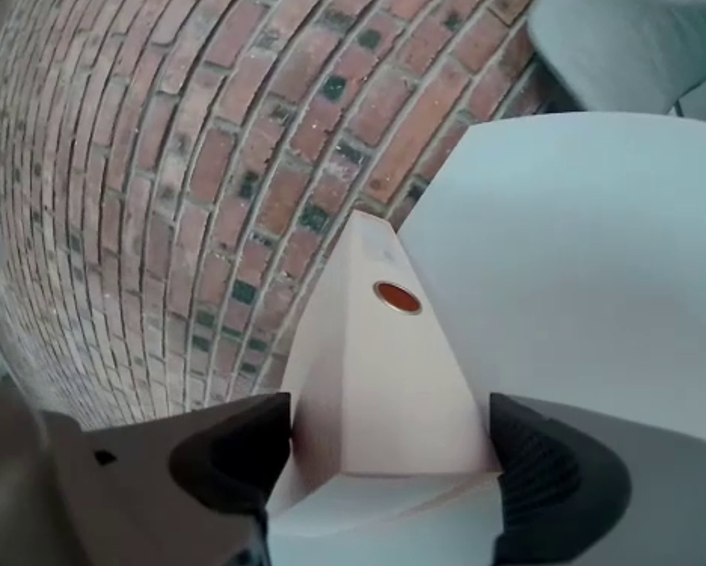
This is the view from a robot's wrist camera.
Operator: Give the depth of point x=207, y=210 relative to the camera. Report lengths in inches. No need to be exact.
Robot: 13
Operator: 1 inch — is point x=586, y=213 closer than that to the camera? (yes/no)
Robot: no
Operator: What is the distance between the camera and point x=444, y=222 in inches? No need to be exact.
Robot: 8
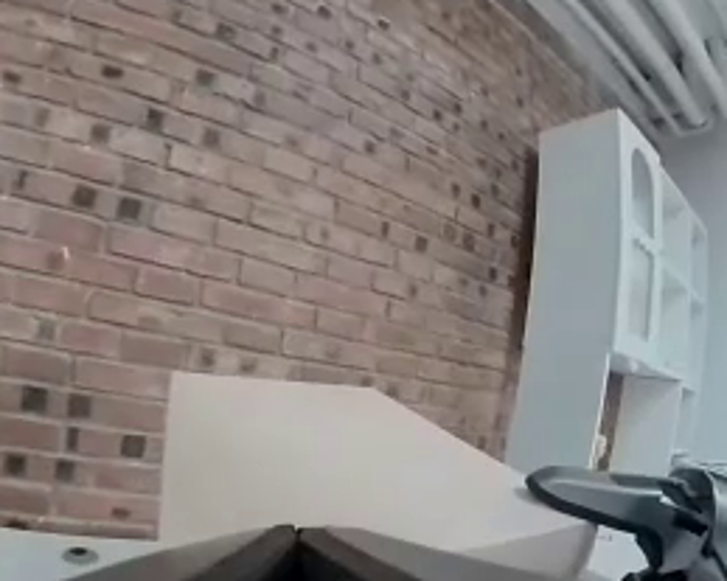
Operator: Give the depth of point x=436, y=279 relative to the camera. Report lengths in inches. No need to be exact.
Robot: 43
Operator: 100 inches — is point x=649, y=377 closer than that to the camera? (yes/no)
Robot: yes
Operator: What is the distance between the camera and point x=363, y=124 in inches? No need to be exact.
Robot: 38
